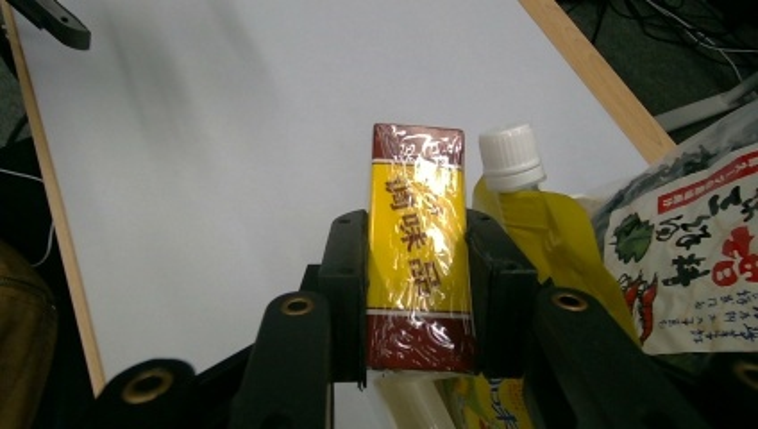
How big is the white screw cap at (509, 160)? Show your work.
Actual size ≈ 2.1 cm
Endpoints: (502, 129), (517, 188)
Apparent size = √((517 − 502)² + (188 − 129)²) = 61 px
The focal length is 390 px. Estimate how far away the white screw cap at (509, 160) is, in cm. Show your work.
Distance from the camera = focal length × actual size / apparent size = 390 × 2.1 / 61 = 13.4 cm
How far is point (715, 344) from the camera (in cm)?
16.6
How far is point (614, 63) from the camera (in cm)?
145.1
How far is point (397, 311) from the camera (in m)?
0.09
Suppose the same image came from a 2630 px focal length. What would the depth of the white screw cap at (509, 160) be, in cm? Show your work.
Distance from the camera = focal length × actual size / apparent size = 2630 × 2.1 / 61 = 90.5 cm
